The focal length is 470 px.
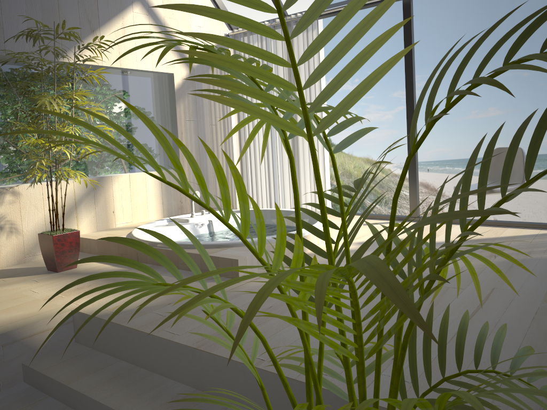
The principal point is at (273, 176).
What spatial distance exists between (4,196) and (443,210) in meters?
12.7

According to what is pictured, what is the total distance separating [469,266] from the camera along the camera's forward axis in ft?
2.70

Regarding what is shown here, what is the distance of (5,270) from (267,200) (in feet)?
8.80

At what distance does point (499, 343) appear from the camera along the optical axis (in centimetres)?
67

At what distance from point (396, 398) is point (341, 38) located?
1420 centimetres

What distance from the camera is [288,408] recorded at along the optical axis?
164 centimetres

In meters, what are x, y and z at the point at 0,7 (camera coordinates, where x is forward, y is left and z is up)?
(3.47, 2.00, 1.24)

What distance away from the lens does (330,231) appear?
12.1 feet

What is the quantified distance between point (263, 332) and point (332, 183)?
1236cm

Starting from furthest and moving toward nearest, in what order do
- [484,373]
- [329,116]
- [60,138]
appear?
[60,138] → [484,373] → [329,116]

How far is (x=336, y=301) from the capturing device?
0.47m

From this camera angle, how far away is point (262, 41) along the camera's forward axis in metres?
5.13

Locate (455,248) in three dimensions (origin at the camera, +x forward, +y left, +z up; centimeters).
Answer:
(54, -21, -8)

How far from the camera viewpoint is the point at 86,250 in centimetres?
381

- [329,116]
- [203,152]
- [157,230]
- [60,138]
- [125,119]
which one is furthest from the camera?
[203,152]

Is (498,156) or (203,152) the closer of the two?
(498,156)

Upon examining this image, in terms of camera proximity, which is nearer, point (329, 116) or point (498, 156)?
point (329, 116)

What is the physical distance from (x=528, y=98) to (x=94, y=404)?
13632 mm

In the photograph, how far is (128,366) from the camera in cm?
216

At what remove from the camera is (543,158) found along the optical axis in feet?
41.8

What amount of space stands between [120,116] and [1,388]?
2657 millimetres

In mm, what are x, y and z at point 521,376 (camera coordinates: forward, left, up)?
(438, -230, -185)

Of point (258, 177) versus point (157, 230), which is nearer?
point (157, 230)
